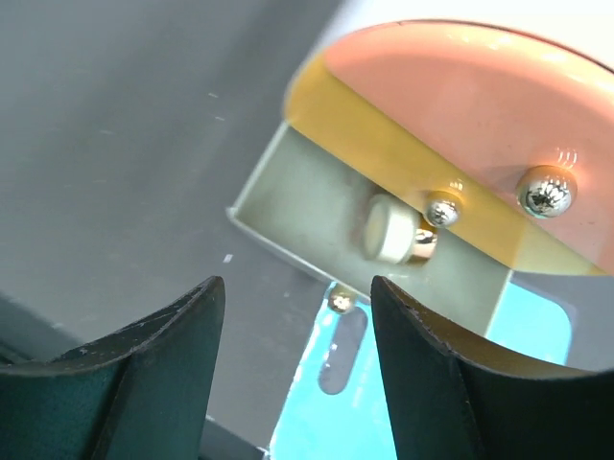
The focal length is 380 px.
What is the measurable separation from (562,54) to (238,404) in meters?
0.322

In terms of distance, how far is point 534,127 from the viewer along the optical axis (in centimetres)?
14.7

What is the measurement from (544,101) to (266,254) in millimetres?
246

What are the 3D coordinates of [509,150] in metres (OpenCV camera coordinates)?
(0.090, -0.036, 0.165)

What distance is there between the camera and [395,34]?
0.142 metres

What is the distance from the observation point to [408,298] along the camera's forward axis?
118 millimetres

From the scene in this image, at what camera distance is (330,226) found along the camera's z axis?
33.1 centimetres

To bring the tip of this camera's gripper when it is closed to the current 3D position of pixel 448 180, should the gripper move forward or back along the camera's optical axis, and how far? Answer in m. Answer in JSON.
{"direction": "forward", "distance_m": 0.065}

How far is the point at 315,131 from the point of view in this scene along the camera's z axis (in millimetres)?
234

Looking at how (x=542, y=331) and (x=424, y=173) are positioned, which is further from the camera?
(x=542, y=331)

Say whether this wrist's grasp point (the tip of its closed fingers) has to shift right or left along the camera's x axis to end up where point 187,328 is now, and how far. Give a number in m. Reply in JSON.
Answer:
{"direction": "left", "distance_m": 0.028}

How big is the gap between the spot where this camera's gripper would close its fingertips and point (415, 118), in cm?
9.5

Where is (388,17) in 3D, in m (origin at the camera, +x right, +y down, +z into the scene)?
(0.031, -0.083, 0.144)

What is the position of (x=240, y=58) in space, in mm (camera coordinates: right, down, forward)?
(-60, -158, 338)

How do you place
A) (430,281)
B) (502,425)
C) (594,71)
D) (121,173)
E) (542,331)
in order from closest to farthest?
(502,425) → (594,71) → (121,173) → (430,281) → (542,331)

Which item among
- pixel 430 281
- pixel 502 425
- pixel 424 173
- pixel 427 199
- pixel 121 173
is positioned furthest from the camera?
pixel 430 281

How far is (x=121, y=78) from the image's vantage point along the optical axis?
1.012 feet

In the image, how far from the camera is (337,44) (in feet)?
0.538

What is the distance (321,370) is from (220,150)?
219 millimetres

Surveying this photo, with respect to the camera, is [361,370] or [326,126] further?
[361,370]

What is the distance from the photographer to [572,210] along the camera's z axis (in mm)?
184

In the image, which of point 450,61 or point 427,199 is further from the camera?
point 427,199

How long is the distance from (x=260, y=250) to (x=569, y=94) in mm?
254

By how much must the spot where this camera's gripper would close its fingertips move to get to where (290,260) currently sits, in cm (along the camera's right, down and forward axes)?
(-1.1, 0.4, 19.3)

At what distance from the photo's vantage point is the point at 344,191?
13.26 inches

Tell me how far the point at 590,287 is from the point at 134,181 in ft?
1.693

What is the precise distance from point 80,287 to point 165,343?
256mm
